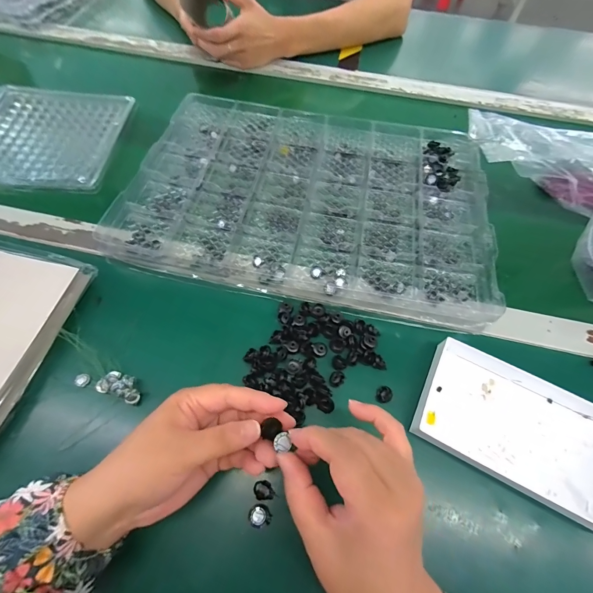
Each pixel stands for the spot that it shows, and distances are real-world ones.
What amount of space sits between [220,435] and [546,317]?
37.8 centimetres

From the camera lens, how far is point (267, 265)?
0.36 meters

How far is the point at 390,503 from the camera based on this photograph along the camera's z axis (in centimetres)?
16.8

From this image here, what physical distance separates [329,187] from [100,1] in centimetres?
81.2

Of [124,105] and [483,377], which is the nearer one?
[483,377]

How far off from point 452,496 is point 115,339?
358 millimetres

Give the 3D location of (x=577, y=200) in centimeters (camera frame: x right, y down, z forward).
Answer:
(38.8, -13.3, 43.5)

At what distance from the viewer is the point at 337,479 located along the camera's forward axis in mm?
176

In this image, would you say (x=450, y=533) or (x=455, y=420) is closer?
(x=450, y=533)

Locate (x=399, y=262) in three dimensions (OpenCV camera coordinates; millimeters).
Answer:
(120, -39, 367)

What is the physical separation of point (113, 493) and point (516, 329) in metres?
0.40

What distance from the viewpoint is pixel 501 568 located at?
10.15 inches

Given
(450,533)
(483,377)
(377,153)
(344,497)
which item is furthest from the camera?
(377,153)

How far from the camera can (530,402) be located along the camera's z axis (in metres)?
0.31

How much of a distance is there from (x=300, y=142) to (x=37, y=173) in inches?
14.92

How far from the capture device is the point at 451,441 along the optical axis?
0.29 m

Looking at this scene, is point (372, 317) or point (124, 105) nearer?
point (372, 317)

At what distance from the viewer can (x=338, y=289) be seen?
1.170 ft

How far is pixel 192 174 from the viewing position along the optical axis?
0.43 meters

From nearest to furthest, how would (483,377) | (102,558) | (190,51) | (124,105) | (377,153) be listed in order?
(102,558) < (483,377) < (377,153) < (124,105) < (190,51)

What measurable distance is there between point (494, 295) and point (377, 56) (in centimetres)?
64.9

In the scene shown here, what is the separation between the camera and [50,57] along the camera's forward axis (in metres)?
0.70

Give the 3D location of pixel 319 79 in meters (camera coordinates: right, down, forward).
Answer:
(0.044, -0.406, 0.590)
